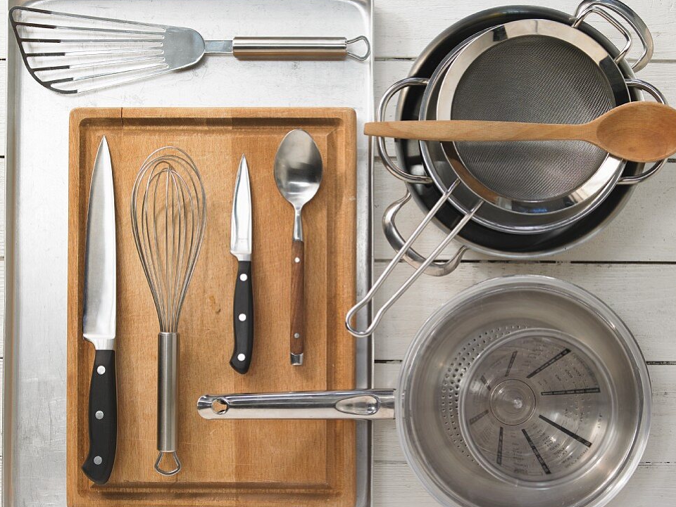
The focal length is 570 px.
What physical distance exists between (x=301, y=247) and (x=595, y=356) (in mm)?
266

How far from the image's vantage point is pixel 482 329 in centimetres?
50

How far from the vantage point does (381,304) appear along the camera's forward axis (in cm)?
54

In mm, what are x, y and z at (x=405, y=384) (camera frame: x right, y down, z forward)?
(57, 111, 486)

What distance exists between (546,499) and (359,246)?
0.28 m

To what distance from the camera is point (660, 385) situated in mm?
545

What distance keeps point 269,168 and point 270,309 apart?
0.13m

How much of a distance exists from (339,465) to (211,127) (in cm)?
34

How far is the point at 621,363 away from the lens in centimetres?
50

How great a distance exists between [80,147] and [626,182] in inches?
19.4

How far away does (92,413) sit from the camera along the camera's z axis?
1.70 feet

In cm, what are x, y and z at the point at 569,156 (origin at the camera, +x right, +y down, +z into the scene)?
(20, -9, 50)

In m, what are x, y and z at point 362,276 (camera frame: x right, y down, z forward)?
(0.02, 0.02, 0.54)

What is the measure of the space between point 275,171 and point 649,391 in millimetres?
383

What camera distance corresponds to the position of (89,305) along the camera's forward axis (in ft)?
1.72

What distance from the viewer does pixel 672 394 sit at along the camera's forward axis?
544mm

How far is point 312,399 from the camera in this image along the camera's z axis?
1.57ft

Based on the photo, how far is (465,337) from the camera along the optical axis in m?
0.50
